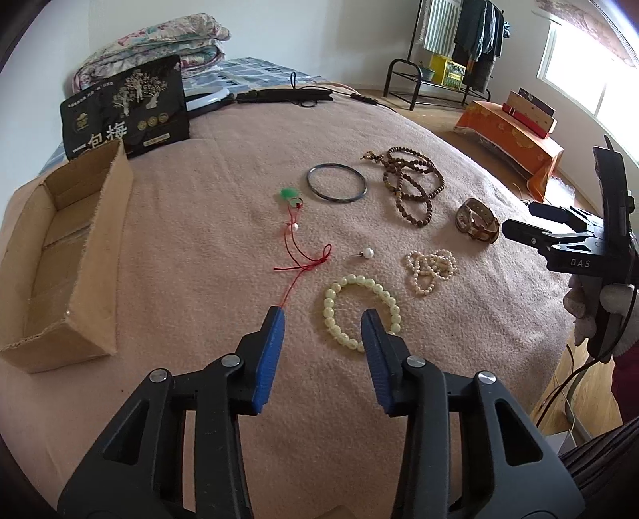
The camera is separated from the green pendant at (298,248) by 8.0 inches.
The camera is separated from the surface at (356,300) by 7.3 inches.
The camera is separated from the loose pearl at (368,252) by 8.2 inches.
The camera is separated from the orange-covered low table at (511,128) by 41.6 inches.
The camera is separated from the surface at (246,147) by 12.4 inches.
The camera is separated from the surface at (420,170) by 12.4 inches.
